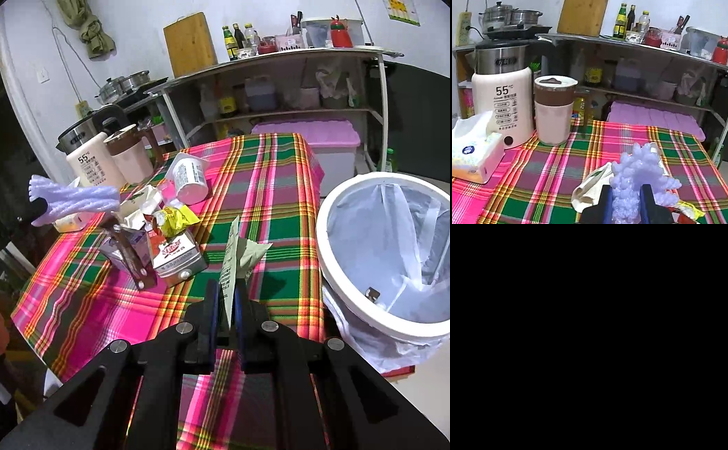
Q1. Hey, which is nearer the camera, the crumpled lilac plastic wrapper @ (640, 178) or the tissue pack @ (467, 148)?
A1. The crumpled lilac plastic wrapper is closest.

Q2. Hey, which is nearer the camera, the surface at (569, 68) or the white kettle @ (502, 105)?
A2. The white kettle @ (502, 105) is closest.

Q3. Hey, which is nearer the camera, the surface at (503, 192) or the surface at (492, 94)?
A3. The surface at (503, 192) is closest.

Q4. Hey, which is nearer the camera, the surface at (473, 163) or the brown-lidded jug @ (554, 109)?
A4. The surface at (473, 163) is closest.

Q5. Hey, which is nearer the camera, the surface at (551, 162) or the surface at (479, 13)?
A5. The surface at (551, 162) is closest.

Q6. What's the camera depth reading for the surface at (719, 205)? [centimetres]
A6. 26.6 cm from the camera.

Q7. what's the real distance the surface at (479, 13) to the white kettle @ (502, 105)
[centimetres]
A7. About 126.3 cm.

